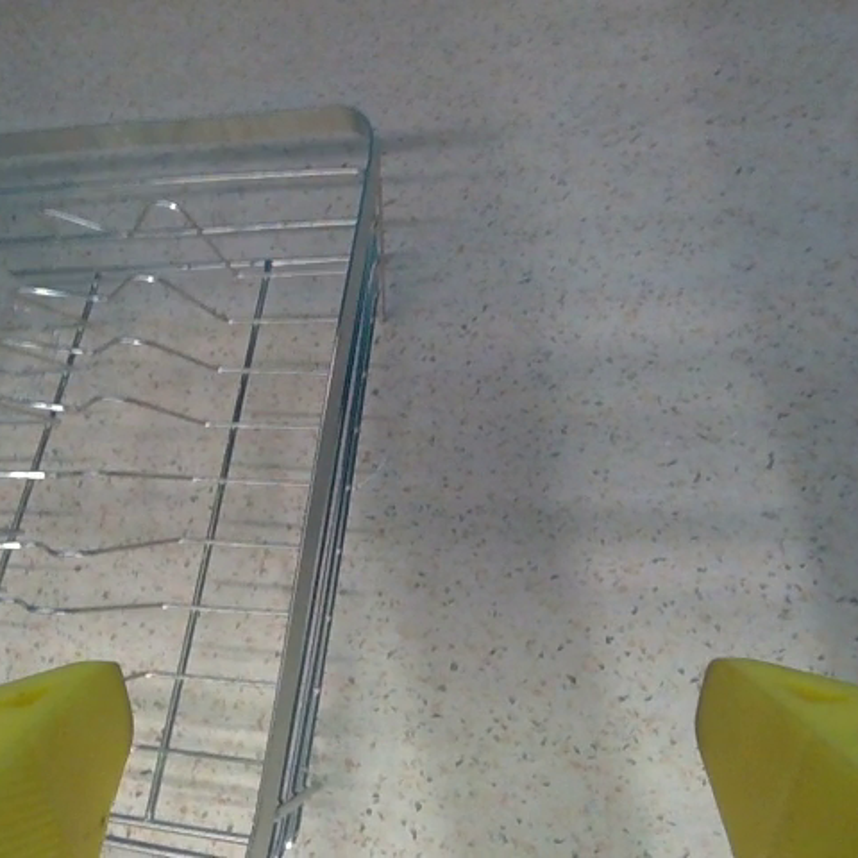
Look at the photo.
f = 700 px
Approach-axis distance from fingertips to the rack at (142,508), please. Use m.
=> 0.248 meters
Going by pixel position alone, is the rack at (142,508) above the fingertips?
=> yes
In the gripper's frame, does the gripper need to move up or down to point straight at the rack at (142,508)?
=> down
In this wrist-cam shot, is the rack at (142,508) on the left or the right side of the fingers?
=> left
